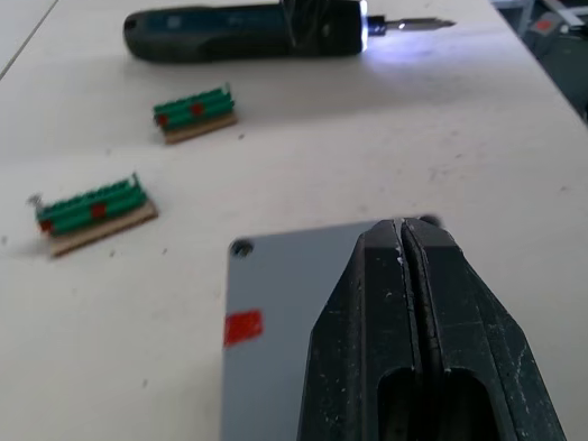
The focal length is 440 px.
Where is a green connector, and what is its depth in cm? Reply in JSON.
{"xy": [194, 109], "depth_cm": 27.0}
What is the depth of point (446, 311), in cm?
6.4
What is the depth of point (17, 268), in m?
0.207
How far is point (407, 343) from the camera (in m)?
0.060
